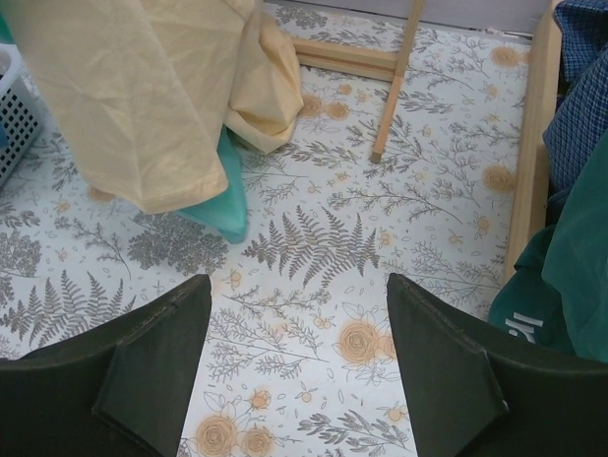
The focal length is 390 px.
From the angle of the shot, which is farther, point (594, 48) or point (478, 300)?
point (594, 48)

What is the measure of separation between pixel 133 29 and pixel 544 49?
511 millimetres

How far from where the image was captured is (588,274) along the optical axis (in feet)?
0.761

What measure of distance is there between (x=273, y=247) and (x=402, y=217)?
15.8cm

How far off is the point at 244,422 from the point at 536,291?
31.0cm

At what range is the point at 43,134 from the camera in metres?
0.526

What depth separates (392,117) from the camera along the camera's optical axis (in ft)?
1.608

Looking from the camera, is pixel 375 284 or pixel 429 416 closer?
pixel 429 416

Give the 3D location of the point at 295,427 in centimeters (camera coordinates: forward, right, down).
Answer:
(37.9, -0.8, 19.8)

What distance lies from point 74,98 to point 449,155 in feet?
1.362

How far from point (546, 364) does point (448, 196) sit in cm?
42.9

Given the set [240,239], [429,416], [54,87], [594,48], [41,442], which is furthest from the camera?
[594,48]

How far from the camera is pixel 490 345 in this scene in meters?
0.080

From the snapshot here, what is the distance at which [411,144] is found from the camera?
19.62 inches

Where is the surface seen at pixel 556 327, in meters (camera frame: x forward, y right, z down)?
(0.344, 0.228, 0.089)

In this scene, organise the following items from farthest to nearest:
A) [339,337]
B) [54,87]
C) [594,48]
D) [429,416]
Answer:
[594,48] → [339,337] → [54,87] → [429,416]

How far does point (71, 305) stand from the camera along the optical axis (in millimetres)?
434

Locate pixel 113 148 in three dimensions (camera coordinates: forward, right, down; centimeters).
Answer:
(25.5, -12.6, -5.3)

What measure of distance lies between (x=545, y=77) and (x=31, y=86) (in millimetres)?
698

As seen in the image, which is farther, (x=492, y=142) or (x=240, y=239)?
(x=492, y=142)

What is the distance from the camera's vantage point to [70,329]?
424 mm

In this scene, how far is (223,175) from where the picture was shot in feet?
1.032

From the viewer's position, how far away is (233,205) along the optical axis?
431mm
